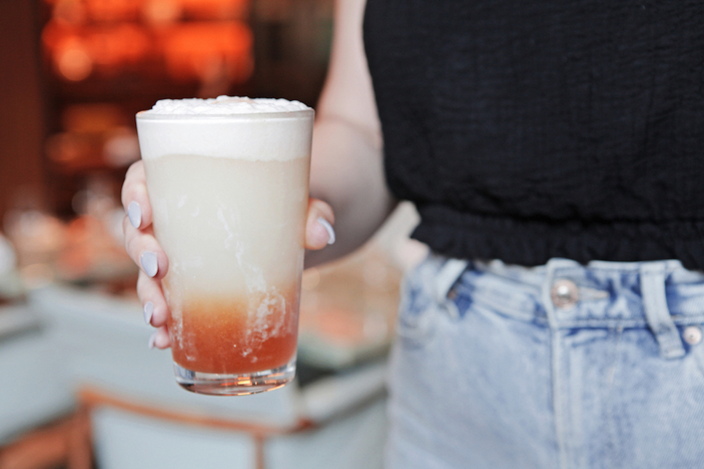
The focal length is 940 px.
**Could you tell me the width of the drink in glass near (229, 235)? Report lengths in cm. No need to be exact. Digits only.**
7

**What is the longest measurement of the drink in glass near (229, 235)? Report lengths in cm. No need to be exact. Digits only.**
15

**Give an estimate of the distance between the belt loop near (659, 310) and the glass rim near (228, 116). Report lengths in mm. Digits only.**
253

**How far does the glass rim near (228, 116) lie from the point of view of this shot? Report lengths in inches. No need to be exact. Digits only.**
18

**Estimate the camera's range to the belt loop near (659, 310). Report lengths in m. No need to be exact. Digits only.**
0.51

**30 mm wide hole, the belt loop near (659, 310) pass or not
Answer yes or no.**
Yes.

